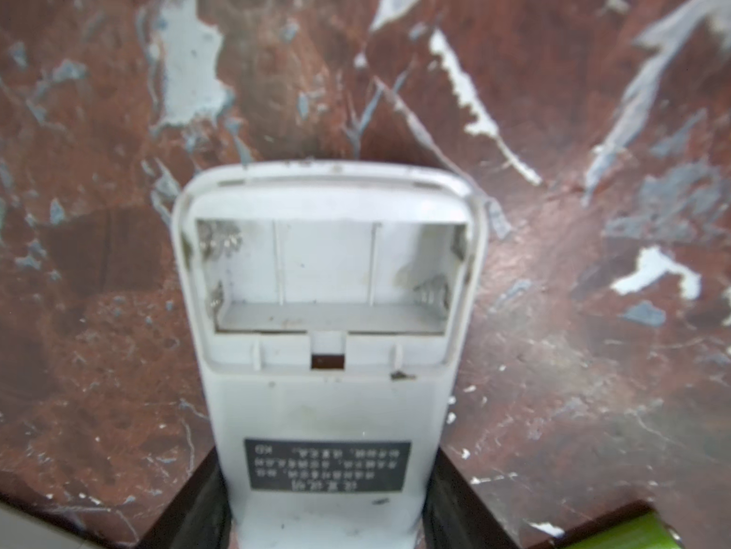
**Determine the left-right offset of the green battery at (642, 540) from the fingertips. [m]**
0.091 meters to the right

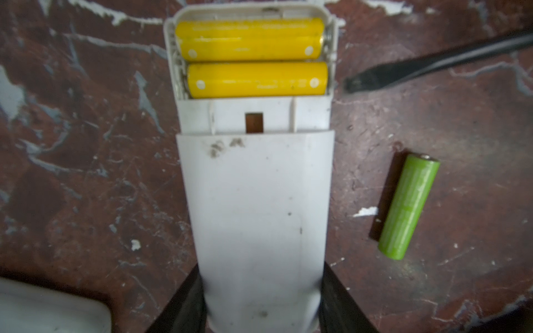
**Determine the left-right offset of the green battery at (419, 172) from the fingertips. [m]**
0.059 meters to the right

